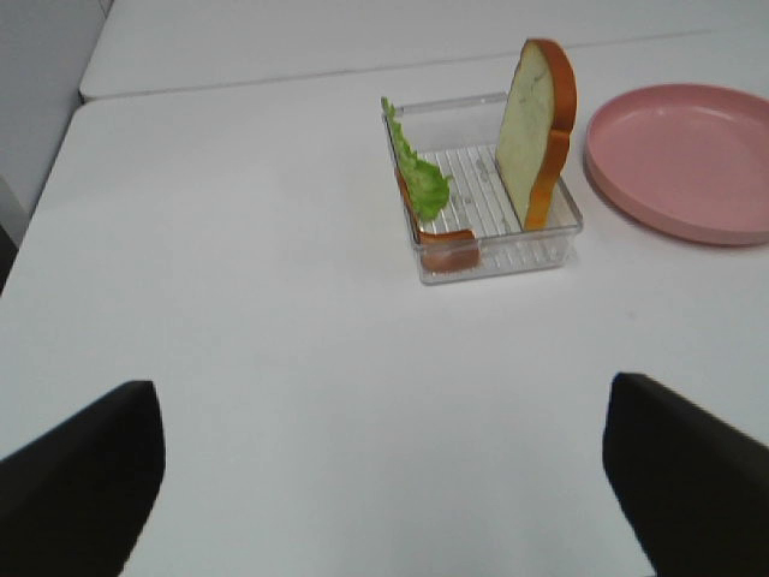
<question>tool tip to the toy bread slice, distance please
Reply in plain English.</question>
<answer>Distance from the fingertips to the toy bread slice: 15.6 inches.</answer>
